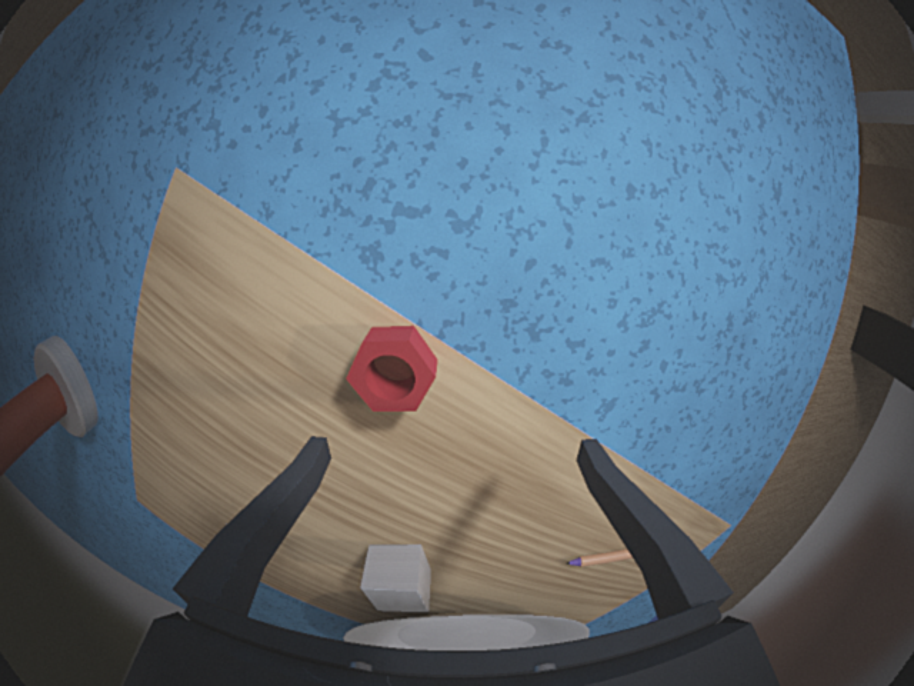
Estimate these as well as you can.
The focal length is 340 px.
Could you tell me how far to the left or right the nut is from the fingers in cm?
3.1cm to the left
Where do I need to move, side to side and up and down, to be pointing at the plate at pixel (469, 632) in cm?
1.4cm to the right, 30.0cm down
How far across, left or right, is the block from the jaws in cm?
3.6cm to the left
